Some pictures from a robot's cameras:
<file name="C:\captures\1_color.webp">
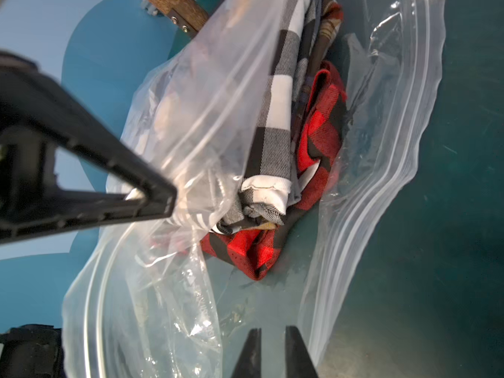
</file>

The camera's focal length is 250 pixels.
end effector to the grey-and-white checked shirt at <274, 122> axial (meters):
0.128
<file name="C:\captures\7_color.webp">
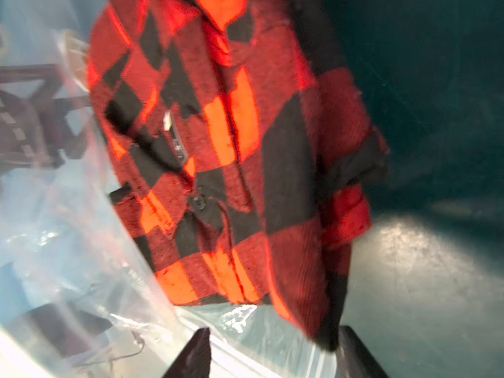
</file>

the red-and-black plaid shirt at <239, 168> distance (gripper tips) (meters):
0.088
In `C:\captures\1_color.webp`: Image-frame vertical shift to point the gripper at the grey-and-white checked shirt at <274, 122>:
up
